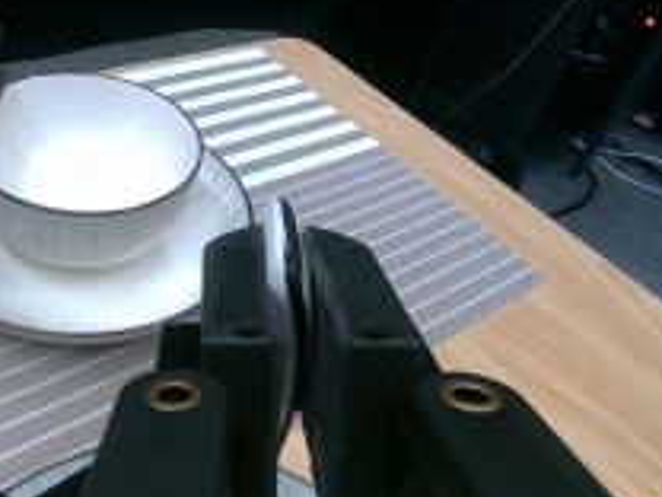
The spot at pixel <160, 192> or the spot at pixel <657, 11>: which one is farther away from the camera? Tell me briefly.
Probably the spot at pixel <657, 11>.
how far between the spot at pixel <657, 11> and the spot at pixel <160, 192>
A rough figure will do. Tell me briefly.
Around 1.8 meters.
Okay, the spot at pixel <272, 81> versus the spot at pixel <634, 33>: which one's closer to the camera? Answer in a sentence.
The nearer one is the spot at pixel <272, 81>.
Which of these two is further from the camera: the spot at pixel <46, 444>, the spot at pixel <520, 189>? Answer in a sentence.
The spot at pixel <520, 189> is deeper.
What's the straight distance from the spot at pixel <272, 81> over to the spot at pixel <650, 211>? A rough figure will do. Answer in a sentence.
That's roughly 1.5 meters.
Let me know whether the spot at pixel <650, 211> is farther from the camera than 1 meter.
Yep.
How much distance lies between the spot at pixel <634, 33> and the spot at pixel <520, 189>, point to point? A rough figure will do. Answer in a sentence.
I'd say 0.4 meters.
